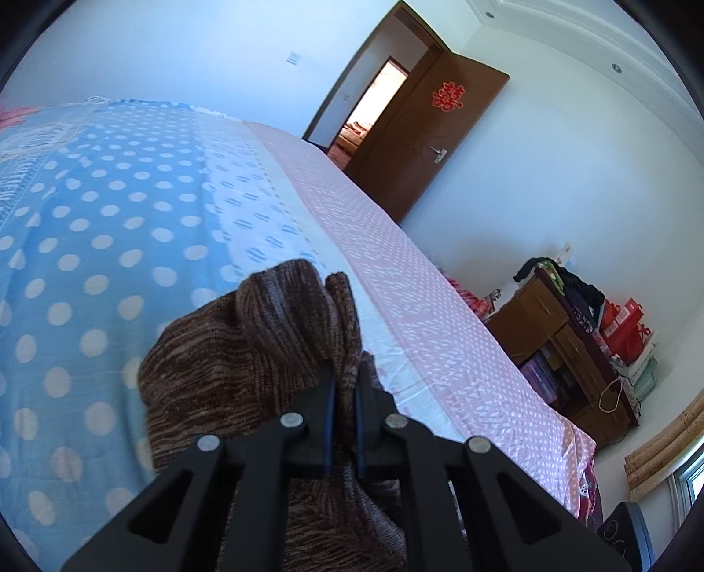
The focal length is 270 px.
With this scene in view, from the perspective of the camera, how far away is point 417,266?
665 mm

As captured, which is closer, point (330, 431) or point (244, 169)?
point (330, 431)

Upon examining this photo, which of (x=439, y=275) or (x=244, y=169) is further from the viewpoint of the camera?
(x=439, y=275)

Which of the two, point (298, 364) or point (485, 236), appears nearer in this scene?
point (298, 364)

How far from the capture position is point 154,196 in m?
0.323

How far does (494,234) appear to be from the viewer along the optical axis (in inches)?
71.29

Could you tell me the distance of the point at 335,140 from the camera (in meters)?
3.673

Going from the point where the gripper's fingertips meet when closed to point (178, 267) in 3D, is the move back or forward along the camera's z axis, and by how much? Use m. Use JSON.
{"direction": "forward", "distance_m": 0.140}

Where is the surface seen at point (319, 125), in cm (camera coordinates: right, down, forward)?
(-35.6, -256.7, 333.6)

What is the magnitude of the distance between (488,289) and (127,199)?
218.0 centimetres

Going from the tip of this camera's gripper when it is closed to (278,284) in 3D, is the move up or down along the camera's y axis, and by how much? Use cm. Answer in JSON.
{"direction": "up", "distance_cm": 4.3}

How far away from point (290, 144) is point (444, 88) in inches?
76.31

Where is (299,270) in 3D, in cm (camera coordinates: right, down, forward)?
(-2.2, -1.5, 13.1)

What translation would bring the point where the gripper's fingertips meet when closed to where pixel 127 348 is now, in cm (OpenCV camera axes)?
(-19.5, 0.9, 5.3)

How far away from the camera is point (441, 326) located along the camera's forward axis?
1.673ft

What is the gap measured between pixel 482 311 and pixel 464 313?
49.31 inches

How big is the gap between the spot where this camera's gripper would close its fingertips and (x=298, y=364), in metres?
0.022

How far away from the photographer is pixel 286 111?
169.9 centimetres

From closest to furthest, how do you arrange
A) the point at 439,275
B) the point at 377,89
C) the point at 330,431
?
the point at 330,431 → the point at 439,275 → the point at 377,89

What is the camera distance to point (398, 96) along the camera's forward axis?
82.75 inches

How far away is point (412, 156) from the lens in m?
2.145

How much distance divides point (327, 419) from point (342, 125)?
14.466ft

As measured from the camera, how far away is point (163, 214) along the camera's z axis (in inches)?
12.14

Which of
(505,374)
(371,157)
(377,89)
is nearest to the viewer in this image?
(505,374)

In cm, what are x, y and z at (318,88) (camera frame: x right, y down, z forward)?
(-20.3, -168.0, 164.5)

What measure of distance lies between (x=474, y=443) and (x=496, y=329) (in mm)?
1606

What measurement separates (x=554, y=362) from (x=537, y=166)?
142.4 cm
